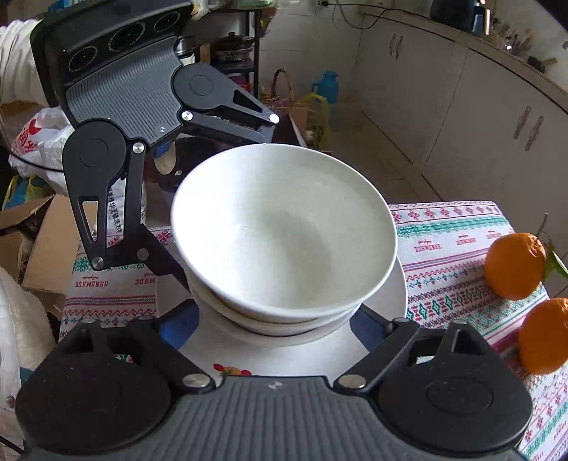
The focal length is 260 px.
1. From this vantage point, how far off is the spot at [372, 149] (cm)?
141.2 centimetres
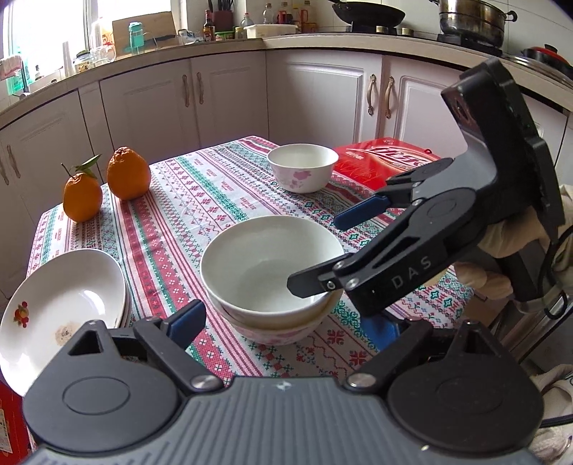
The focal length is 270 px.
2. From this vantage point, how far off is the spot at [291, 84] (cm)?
102.4 centimetres
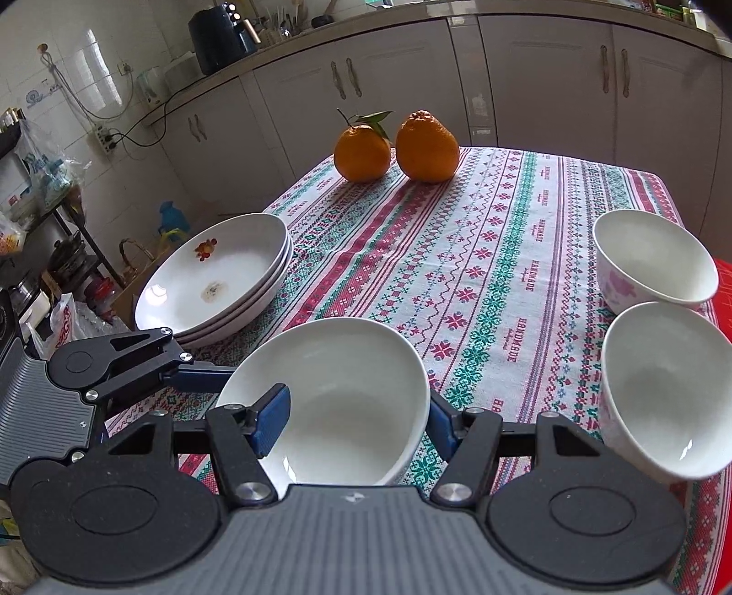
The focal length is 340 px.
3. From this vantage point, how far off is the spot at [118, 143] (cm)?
128.3 centimetres
